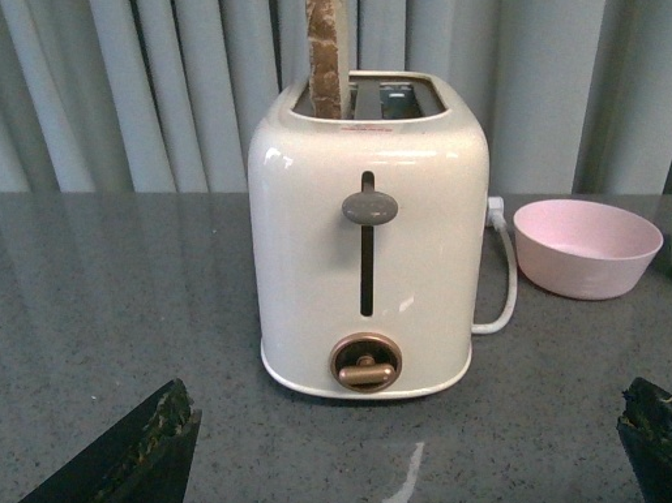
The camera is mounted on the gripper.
which farther the spot at (300, 300) or the spot at (561, 124): The spot at (561, 124)
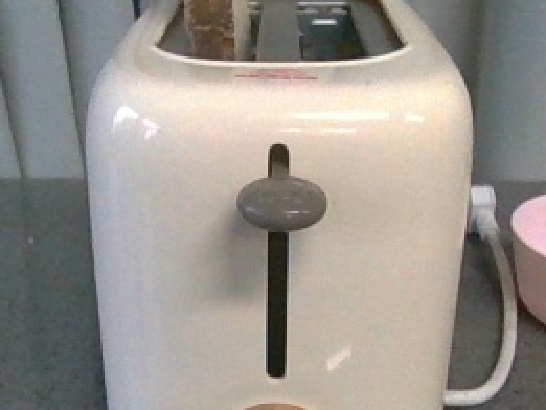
which farther the spot at (101, 153) or the spot at (505, 275): The spot at (505, 275)
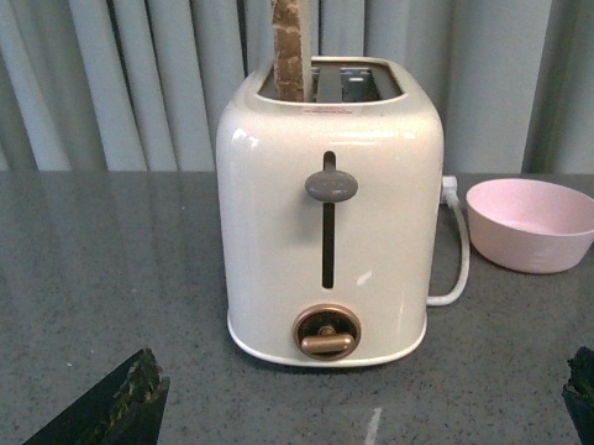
which farther the spot at (98, 193) or the spot at (501, 314): The spot at (98, 193)
